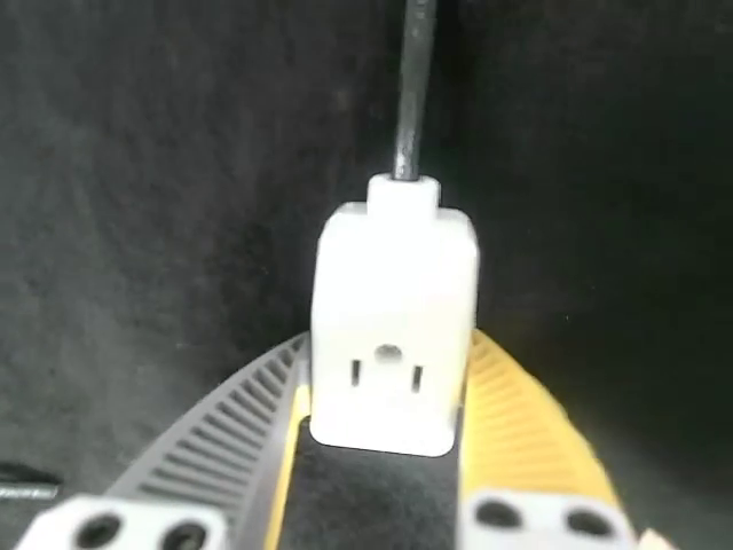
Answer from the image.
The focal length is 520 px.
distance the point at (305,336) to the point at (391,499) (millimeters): 56
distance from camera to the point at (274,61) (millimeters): 114
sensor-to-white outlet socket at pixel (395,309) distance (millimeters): 104
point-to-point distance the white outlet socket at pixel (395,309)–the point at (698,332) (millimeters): 68
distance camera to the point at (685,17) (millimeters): 97
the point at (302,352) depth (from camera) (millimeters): 116
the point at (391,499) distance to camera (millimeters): 144
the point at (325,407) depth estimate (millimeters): 114
